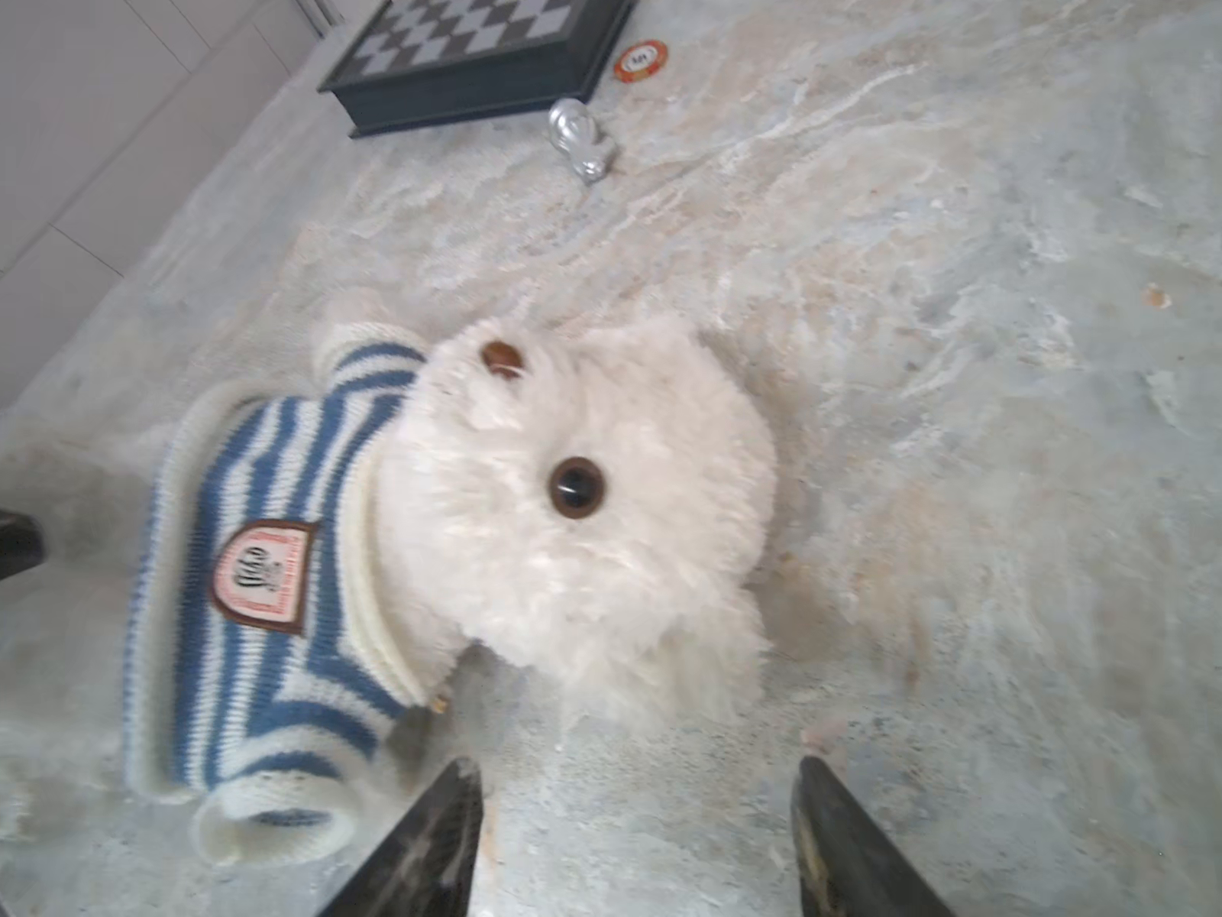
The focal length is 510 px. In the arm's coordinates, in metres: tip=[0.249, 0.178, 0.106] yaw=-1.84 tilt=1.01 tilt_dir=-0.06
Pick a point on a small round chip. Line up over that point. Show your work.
Small round chip: pixel (644, 59)
Spot straight below the gripper: (708, 793)
Error right in the image ~ -0.007 m
Error up in the image ~ 0.432 m
Image right, in the arm's axes = (cos(yaw), sin(yaw)) = (cos(-1.84), sin(-1.84)) = (-0.266, -0.964)
Image up, in the arm's axes = (-sin(yaw), cos(yaw)) = (0.964, -0.266)
Move = error right * image right + error up * image up = -0.007 * (-0.266, -0.964) + 0.432 * (0.964, -0.266) = (0.418, -0.108) m
New position = tip + move = (0.249, 0.178) + (0.418, -0.108) = (0.667, 0.070) m
Length of the move = sqrt(0.418**2 + (-0.108)**2) = 0.432 m
Lined up already (within 0.02 m)? 0.432 >= 0.02, so no
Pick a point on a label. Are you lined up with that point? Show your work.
Label: pixel (262, 565)
Spot straight below the gripper: (708, 793)
Error right in the image ~ -0.125 m
Error up in the image ~ 0.061 m
Image right, in the arm's axes = (cos(yaw), sin(yaw)) = (cos(-1.84), sin(-1.84)) = (-0.266, -0.964)
Image up, in the arm's axes = (-sin(yaw), cos(yaw)) = (0.964, -0.266)
Move = error right * image right + error up * image up = -0.125 * (-0.266, -0.964) + 0.061 * (0.964, -0.266) = (0.092, 0.104) m
New position = tip + move = (0.249, 0.178) + (0.092, 0.104) = (0.341, 0.282) m
Length of the move = sqrt(0.092**2 + 0.104**2) = 0.139 m
Lined up (within 0.02 m)? 0.139 >= 0.02, so no
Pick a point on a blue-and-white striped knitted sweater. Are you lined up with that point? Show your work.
Blue-and-white striped knitted sweater: pixel (262, 714)
Spot straight below the gripper: (708, 793)
Error right in the image ~ -0.124 m
Error up in the image ~ 0.020 m
Image right, in the arm's axes = (cos(yaw), sin(yaw)) = (cos(-1.84), sin(-1.84)) = (-0.266, -0.964)
Image up, in the arm's axes = (-sin(yaw), cos(yaw)) = (0.964, -0.266)
Move = error right * image right + error up * image up = -0.124 * (-0.266, -0.964) + 0.020 * (0.964, -0.266) = (0.052, 0.114) m
New position = tip + move = (0.249, 0.178) + (0.052, 0.114) = (0.301, 0.292) m
Length of the move = sqrt(0.052**2 + 0.114**2) = 0.125 m
Lined up (within 0.02 m)? 0.125 >= 0.02, so no
